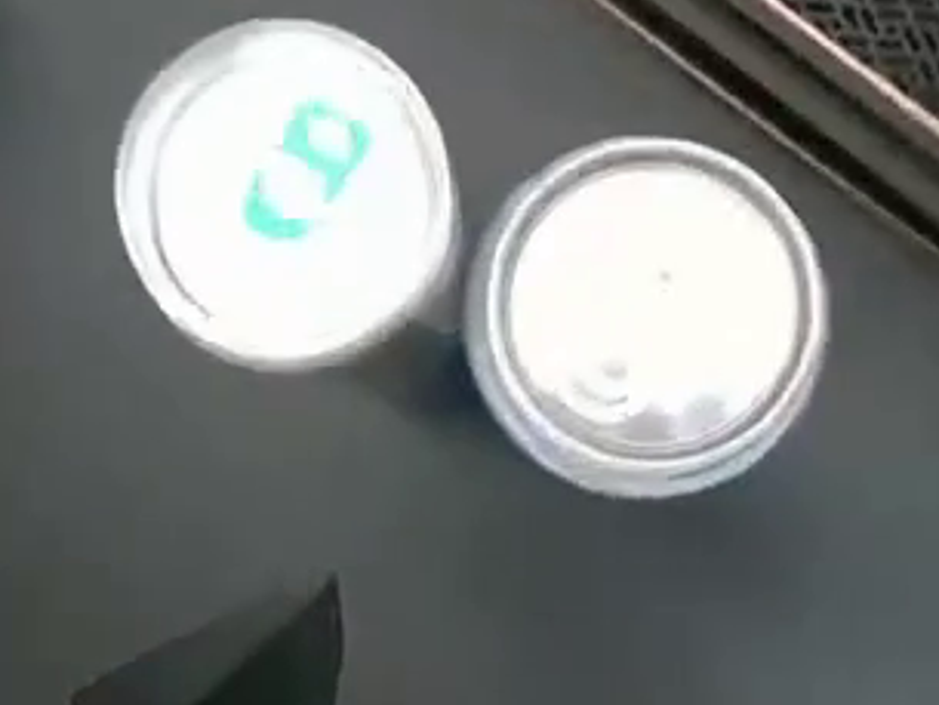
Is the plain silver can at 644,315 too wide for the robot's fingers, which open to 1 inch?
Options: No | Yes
Yes

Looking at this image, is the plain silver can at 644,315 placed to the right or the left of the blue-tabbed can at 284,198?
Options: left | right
right

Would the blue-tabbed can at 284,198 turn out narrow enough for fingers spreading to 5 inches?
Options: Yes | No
Yes

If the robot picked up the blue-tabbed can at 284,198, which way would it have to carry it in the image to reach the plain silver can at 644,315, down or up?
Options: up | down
down

